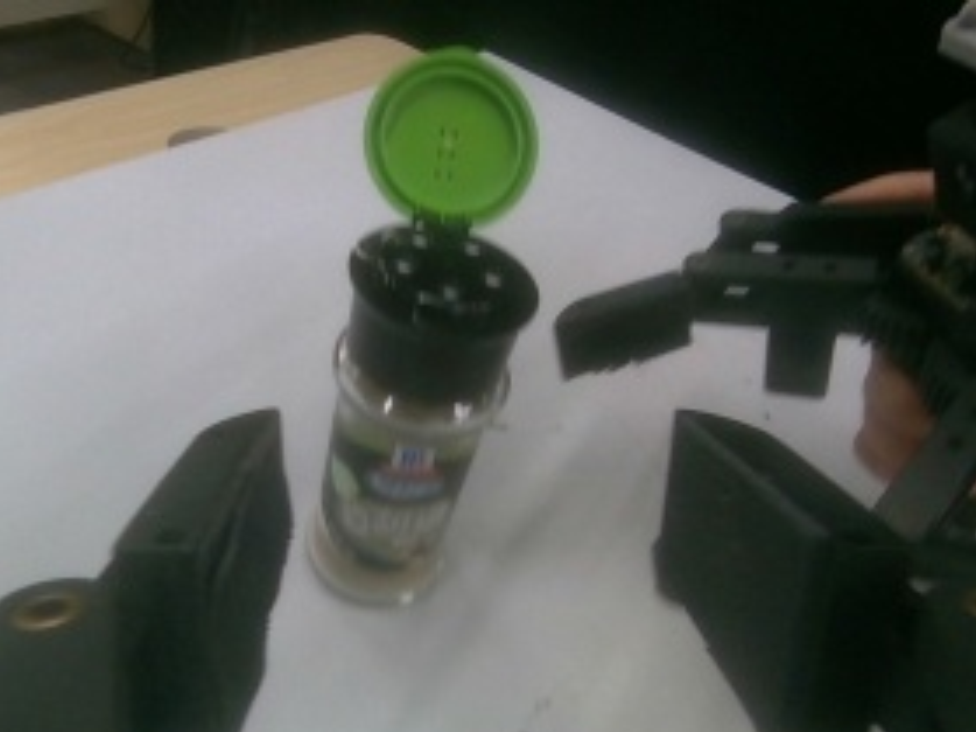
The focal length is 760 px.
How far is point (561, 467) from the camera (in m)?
0.278
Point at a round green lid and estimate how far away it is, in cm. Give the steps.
Position in the image: (449, 127)
Edge pixels: (365, 136), (533, 136)
Size in the image = 533 - 365 = 168 px
Actual size: about 3.9 cm
Depth = focal length * actual size / size in the image = 760 * 3.9 / 168 = 17.6 cm
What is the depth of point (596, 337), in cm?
21.4
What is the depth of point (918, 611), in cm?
6.3
